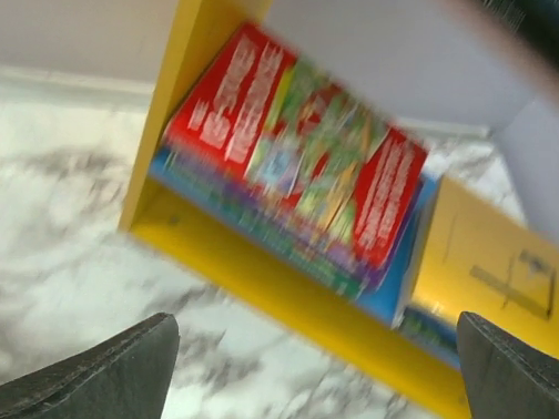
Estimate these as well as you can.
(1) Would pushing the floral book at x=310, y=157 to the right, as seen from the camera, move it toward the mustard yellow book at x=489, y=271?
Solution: yes
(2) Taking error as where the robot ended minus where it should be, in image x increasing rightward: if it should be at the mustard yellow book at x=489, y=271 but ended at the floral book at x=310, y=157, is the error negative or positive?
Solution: negative
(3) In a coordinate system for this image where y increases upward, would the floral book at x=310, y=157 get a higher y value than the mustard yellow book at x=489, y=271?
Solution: yes
